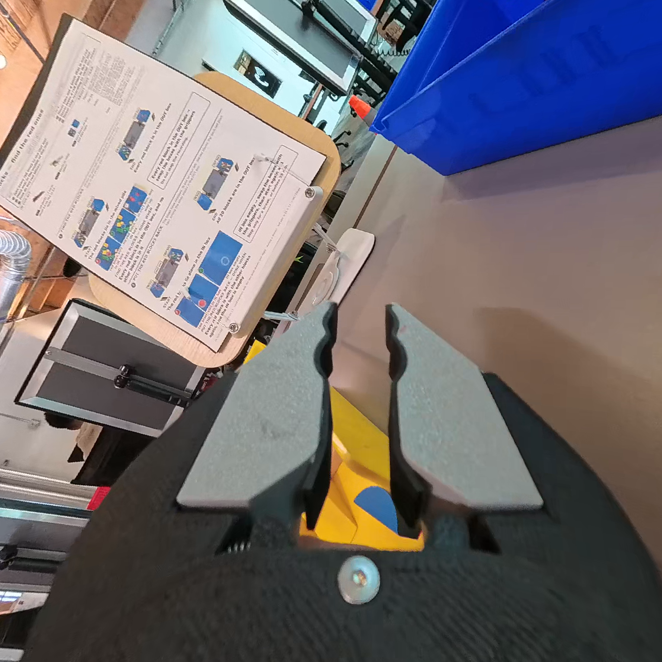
> Need depth of the spot at pixel [661, 427] from the camera. [inches]
Around 5.3 inches
> Need depth of the spot at pixel [15, 11] from the camera. [inches]
Around 150.4 inches
> Need depth of the spot at pixel [139, 297] from the camera. [inches]
Around 19.4 inches
> Need depth of the spot at pixel [414, 583] from the camera. [inches]
Around 1.9 inches
